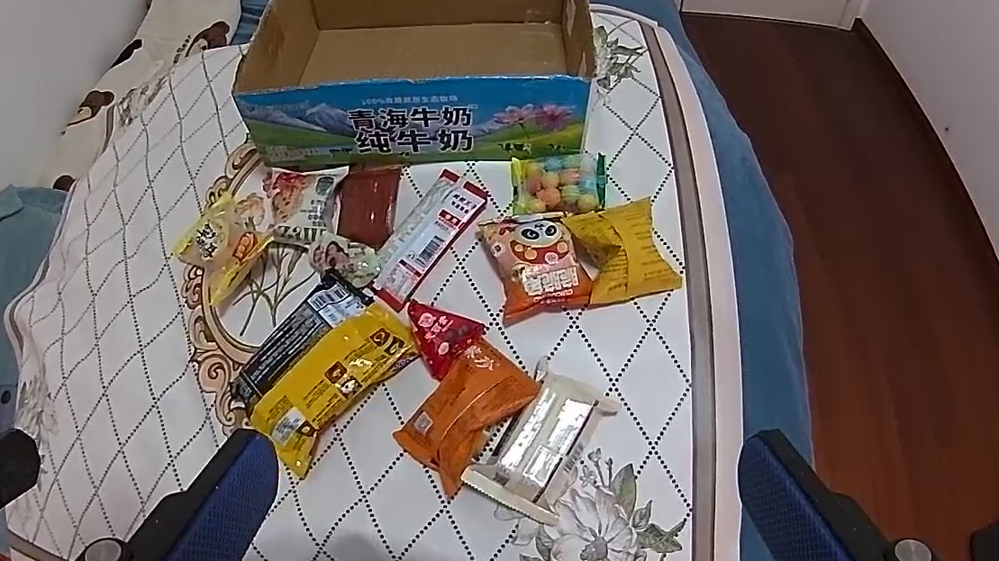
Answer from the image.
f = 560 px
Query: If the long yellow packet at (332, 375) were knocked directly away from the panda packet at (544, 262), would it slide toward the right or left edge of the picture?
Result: Left
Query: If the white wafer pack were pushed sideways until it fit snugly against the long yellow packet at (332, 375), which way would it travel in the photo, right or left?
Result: Left
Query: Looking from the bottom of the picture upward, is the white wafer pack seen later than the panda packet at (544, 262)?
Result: No
